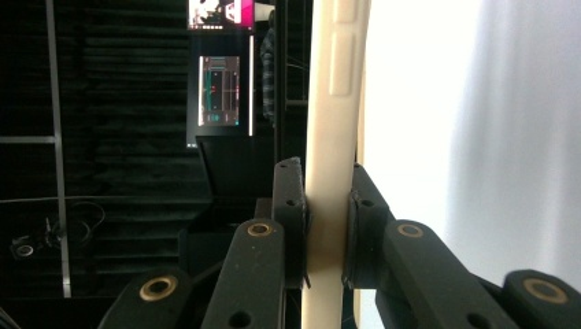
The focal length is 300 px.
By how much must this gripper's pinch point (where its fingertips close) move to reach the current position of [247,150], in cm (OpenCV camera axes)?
(-20.3, -7.3, 122.4)

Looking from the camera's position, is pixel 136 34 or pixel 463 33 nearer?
pixel 463 33

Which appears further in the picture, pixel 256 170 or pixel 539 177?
pixel 256 170

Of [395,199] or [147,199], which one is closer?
[395,199]

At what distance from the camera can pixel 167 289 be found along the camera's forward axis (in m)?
0.058

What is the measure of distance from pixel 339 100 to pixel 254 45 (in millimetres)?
1577

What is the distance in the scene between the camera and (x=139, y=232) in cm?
185.9

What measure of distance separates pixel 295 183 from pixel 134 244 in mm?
2083

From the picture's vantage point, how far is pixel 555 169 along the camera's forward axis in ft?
0.459

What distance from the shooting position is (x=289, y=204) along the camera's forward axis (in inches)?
3.23

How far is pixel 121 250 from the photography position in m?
1.860

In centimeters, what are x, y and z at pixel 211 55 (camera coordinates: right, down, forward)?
(-40.7, -56.5, 153.4)

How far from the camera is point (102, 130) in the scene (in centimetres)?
182.3

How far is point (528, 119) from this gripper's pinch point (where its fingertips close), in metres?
0.125

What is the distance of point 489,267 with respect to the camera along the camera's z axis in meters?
0.182

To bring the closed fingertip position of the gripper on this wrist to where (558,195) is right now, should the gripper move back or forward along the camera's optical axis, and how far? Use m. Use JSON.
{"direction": "forward", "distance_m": 0.025}

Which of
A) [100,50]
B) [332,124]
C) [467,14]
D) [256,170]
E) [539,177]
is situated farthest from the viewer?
[100,50]

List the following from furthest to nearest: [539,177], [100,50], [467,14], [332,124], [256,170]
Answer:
[100,50]
[256,170]
[467,14]
[539,177]
[332,124]

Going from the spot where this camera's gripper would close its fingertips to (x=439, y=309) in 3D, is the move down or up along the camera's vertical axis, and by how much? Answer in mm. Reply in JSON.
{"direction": "down", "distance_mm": 16}

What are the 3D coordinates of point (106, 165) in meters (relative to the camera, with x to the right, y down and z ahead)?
(-1.146, 0.003, 1.839)

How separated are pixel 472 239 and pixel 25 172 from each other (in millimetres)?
2363

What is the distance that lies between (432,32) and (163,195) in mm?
1880

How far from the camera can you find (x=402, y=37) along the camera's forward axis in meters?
0.291

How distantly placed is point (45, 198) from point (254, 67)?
1.505 meters

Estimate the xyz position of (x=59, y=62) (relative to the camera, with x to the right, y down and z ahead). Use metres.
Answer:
(-1.396, -0.619, 1.782)

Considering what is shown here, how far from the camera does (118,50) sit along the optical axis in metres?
1.796

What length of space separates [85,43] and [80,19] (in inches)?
5.57
